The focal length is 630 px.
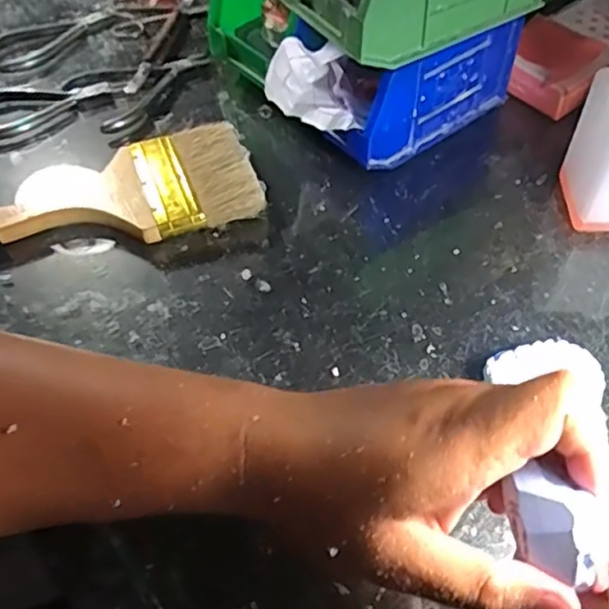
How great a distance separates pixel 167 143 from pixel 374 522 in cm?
36.3

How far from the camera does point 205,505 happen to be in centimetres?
27.9

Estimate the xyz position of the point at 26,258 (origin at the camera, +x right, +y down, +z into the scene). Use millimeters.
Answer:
(-193, -31, 471)

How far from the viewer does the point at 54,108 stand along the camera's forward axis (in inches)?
22.43

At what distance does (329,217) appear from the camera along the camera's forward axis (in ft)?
1.582

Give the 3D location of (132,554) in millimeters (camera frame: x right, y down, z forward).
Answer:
(-92, 134, 335)

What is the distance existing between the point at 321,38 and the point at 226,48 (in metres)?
0.116

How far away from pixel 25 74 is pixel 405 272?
1.270ft

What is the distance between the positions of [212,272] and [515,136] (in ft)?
0.937

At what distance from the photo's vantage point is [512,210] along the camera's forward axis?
1.577ft

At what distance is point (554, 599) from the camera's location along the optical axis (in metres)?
0.220

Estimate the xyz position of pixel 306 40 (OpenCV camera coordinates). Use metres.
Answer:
(0.003, -0.189, 0.483)

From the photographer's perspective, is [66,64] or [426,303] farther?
[66,64]

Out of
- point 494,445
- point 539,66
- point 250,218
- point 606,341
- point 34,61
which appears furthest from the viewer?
point 34,61

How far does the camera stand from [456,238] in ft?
1.519

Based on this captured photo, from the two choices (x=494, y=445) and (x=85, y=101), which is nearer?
(x=494, y=445)

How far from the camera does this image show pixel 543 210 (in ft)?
1.574

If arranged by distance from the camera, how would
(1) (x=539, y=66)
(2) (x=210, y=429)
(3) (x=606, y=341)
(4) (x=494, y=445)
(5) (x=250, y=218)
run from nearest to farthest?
(4) (x=494, y=445), (2) (x=210, y=429), (3) (x=606, y=341), (5) (x=250, y=218), (1) (x=539, y=66)

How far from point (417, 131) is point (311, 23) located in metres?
0.110

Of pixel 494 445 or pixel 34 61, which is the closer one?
pixel 494 445

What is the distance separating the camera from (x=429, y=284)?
437mm

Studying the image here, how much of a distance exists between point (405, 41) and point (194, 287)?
0.216m

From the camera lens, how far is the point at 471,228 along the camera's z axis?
46.9cm
